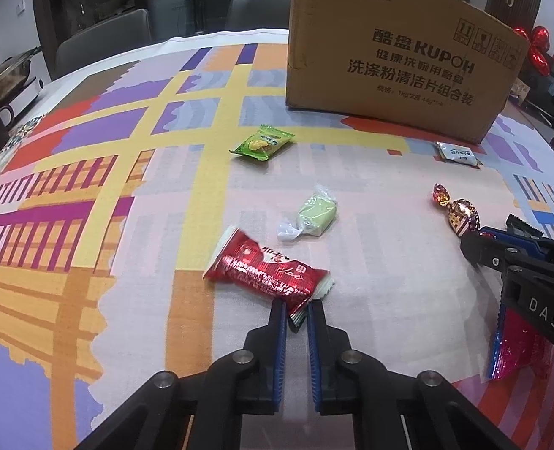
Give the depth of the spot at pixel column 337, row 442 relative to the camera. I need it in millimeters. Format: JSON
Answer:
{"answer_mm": 87}
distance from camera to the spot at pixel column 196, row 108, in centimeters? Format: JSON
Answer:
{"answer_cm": 24.7}
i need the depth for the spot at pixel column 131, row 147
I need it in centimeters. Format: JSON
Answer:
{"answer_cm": 21.2}
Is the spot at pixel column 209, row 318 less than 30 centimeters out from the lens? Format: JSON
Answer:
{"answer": true}
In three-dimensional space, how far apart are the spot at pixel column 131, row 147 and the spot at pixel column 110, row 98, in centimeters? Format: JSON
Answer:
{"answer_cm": 17.8}
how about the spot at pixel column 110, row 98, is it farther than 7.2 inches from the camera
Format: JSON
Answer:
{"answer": true}
